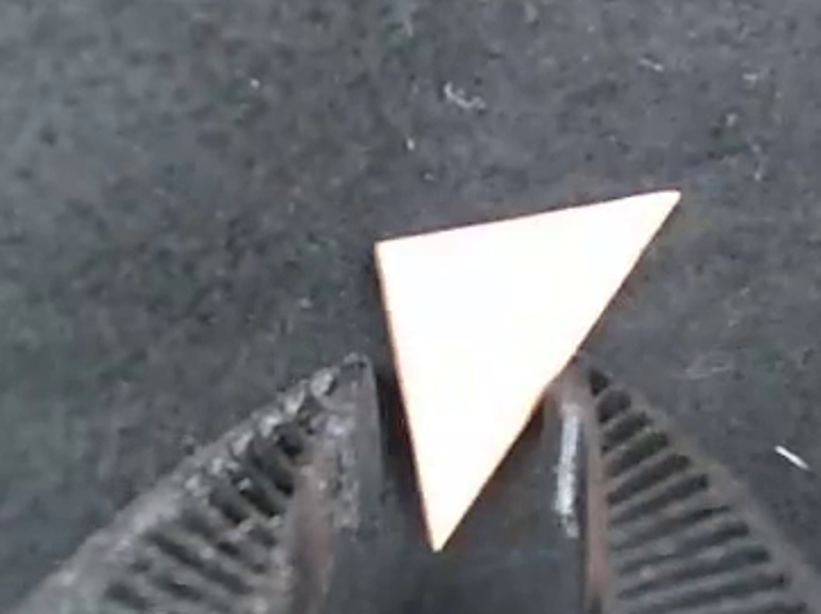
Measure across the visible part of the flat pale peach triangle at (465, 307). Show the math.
True span: about 2.6 cm
Edges: (375, 246), (560, 372)
Span in the image = sqrt((560 - 375)^2 + (372 - 246)^2) = 224 px
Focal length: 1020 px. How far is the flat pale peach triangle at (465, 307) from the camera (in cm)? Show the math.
Depth = focal length * true span / span in the image = 1020 * 2.6 / 224 = 11.8 cm
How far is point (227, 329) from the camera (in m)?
0.116
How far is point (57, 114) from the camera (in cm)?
11.0
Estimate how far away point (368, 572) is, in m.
0.122
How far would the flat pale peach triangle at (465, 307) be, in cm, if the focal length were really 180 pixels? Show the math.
Depth = focal length * true span / span in the image = 180 * 2.6 / 224 = 2.1 cm
